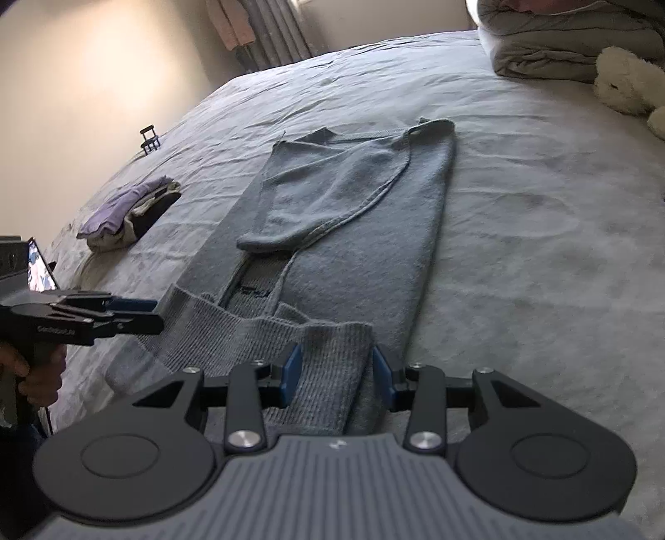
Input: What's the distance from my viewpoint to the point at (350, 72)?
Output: 0.767 m
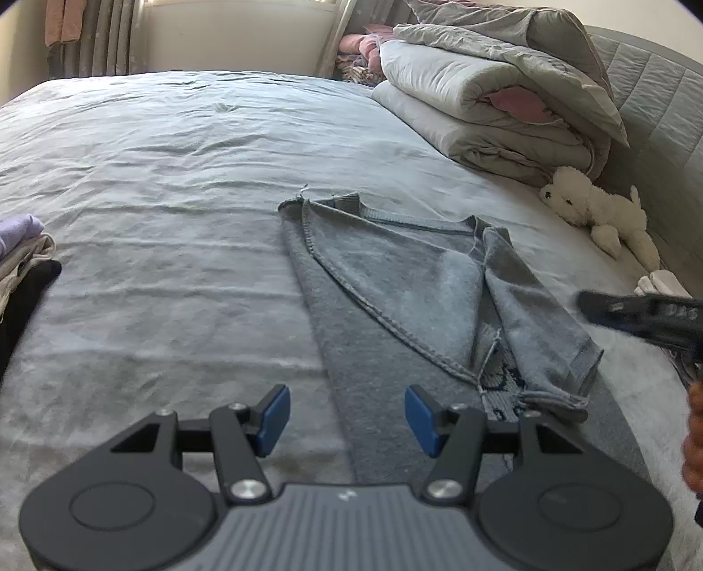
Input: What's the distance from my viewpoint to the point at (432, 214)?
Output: 0.403 m
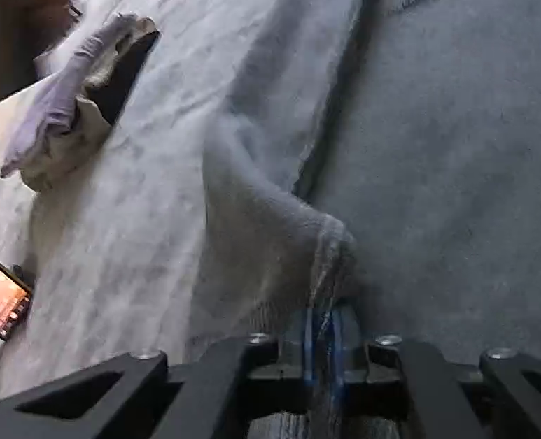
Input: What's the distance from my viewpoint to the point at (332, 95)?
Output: 0.219 m
